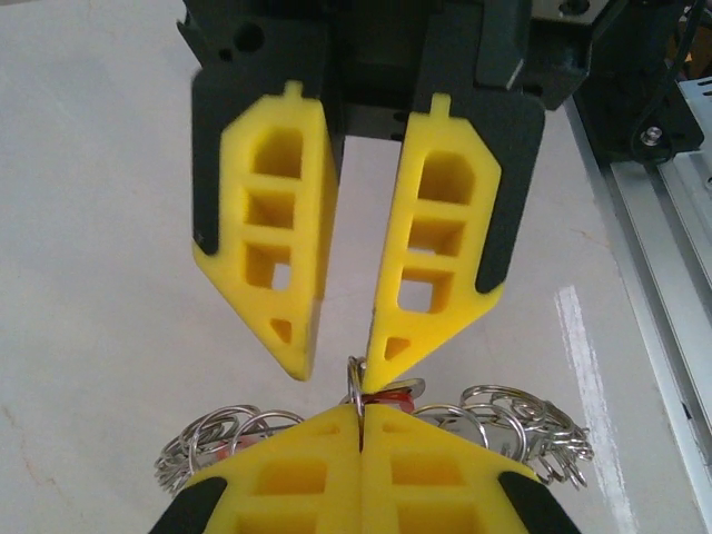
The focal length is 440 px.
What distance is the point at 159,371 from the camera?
280 millimetres

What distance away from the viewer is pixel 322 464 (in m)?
0.070

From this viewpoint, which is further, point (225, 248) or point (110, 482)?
point (110, 482)

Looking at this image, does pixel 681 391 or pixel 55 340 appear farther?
pixel 55 340

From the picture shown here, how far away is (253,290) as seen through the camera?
0.307ft

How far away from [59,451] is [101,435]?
0.088 feet

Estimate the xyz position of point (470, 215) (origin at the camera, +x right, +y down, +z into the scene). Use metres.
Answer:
(0.023, -0.010, 0.087)

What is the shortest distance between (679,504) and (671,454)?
0.022m

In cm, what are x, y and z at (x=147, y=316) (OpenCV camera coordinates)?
(-14.5, 3.5, 30.1)

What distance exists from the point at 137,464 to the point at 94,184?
0.796 ft

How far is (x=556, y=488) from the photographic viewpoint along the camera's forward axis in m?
0.218

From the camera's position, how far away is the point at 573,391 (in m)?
0.238

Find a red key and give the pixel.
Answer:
(392, 394)

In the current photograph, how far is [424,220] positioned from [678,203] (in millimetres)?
278

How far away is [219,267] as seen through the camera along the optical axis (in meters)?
0.093

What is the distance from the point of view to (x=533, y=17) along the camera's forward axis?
0.320 feet

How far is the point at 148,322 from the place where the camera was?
0.299m

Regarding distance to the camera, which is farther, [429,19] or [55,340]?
[55,340]
